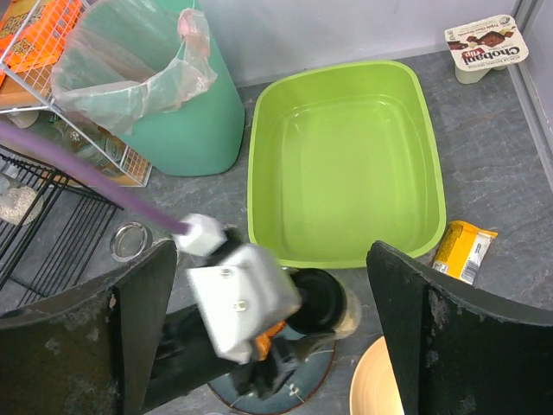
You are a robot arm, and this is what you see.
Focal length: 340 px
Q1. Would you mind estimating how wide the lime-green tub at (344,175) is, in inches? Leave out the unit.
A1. 11.1

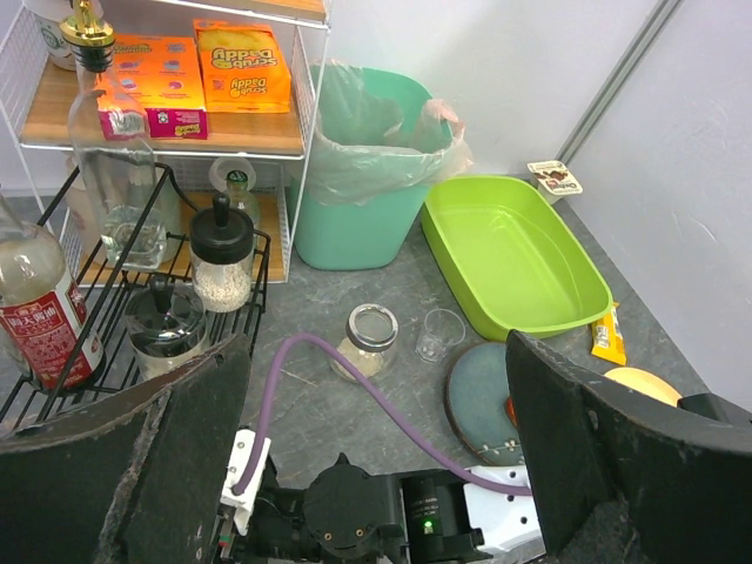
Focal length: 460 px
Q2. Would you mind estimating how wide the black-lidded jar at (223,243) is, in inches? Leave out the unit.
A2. 2.3

